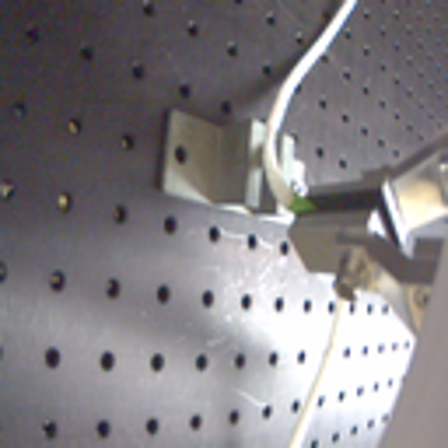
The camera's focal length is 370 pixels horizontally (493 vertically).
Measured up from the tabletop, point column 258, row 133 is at 2.9 cm.
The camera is 15.6 cm above the tabletop.
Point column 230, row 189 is 1.7 cm above the tabletop.
